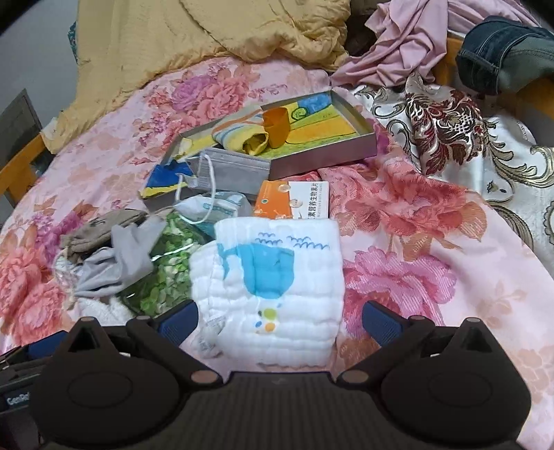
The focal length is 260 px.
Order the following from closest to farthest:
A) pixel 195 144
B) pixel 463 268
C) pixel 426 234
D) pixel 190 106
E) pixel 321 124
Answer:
pixel 463 268 < pixel 426 234 < pixel 321 124 < pixel 195 144 < pixel 190 106

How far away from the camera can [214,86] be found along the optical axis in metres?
0.590

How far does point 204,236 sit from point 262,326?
0.119 meters

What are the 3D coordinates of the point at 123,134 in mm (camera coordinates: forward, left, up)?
(554, 424, 286)

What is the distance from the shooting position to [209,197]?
258 millimetres

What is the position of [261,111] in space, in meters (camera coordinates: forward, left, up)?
(0.471, 0.038, 0.259)

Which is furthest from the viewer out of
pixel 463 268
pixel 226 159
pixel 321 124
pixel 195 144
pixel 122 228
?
pixel 195 144

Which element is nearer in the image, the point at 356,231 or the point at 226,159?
the point at 356,231

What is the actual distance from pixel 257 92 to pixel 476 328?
2.164ft

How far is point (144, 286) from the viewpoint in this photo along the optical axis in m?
0.216

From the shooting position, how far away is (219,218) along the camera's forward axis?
0.836 feet

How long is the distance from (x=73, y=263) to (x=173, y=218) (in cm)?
16.8

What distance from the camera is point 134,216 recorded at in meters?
0.259

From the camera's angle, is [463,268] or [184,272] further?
[184,272]

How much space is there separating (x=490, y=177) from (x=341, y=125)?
0.277 metres

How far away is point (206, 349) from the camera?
0.196 meters

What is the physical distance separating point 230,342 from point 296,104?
18.78 inches

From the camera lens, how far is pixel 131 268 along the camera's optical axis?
0.607ft

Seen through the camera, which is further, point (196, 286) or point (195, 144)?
point (195, 144)

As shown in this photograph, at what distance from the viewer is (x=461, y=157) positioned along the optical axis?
0.221m

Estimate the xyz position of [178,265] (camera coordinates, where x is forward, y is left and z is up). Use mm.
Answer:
(239, 101, -25)

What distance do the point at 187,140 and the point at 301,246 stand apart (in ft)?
1.467

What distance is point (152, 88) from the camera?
1.983ft
